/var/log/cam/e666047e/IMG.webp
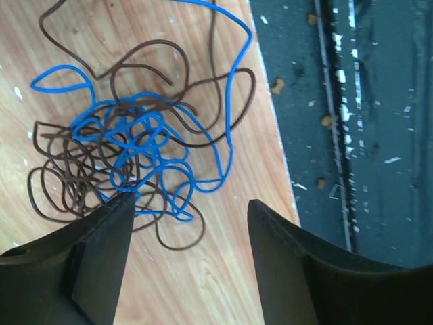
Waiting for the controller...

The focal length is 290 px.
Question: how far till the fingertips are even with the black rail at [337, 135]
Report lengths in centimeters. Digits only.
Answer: 6.3

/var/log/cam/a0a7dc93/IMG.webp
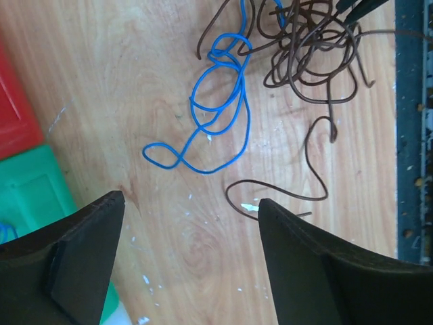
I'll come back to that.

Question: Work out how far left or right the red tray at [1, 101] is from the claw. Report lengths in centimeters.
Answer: 9.9 left

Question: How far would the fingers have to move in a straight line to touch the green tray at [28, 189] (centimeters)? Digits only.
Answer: 9.0

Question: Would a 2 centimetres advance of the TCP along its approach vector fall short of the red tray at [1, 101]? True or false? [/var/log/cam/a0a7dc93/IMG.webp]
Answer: True.

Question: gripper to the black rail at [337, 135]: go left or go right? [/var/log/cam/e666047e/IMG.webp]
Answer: right

